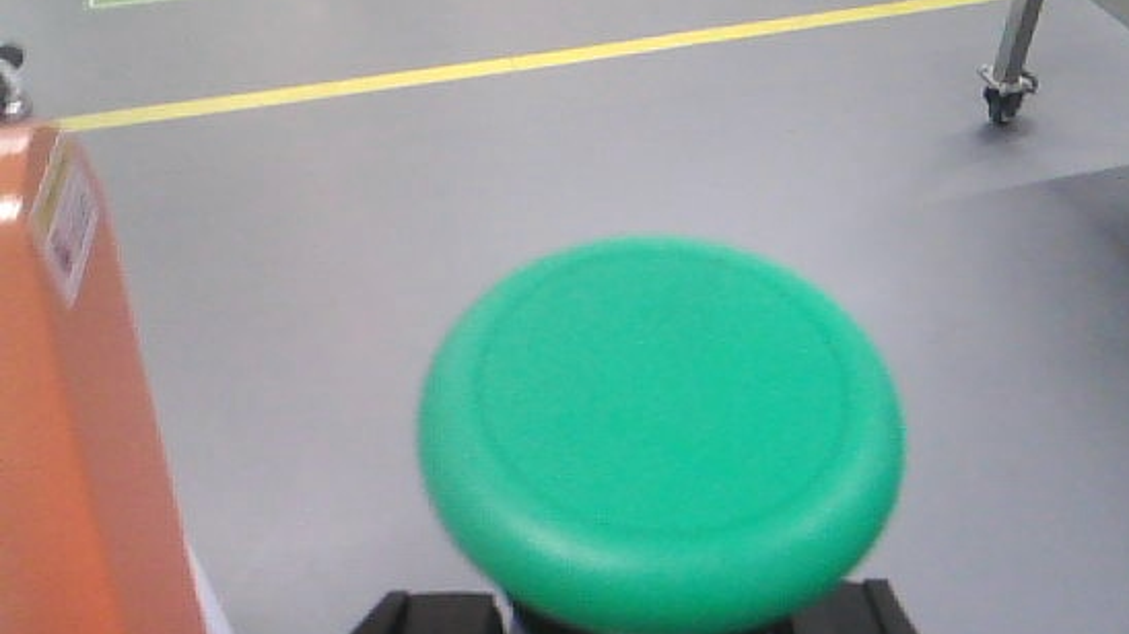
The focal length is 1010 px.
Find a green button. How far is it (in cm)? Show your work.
Position in the image: (662, 427)
Endpoints: (421, 439), (901, 439)
Apparent span = 901 - 421 = 480 px
True span ≈ 3.9 cm
Distance from the camera = focal length × true span / apparent span = 1010 × 3.9 / 480 = 8.2 cm
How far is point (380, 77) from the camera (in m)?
2.086
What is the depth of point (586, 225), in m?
1.751
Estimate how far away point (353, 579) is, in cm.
126.6
